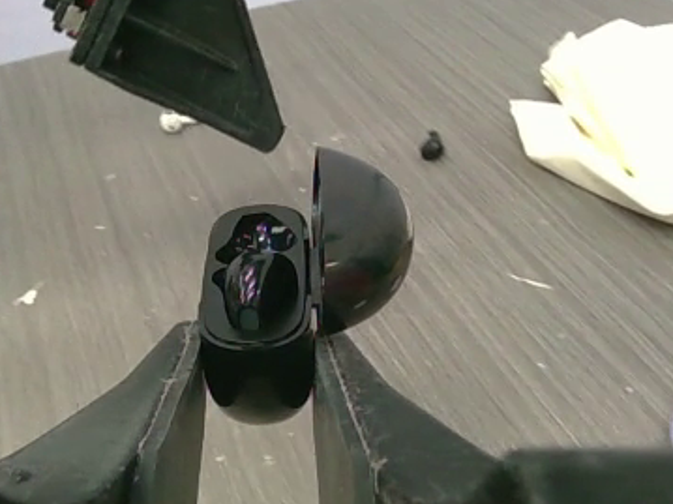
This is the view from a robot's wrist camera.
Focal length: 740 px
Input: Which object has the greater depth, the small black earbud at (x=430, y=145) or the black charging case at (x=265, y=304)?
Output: small black earbud
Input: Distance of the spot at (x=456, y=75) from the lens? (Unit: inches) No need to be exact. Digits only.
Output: 24
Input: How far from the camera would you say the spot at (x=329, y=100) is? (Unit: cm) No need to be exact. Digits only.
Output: 58
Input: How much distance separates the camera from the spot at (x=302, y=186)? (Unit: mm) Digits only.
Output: 498
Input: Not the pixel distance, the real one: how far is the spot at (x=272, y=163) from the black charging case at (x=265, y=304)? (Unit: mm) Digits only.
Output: 399
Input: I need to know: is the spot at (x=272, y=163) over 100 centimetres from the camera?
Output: no
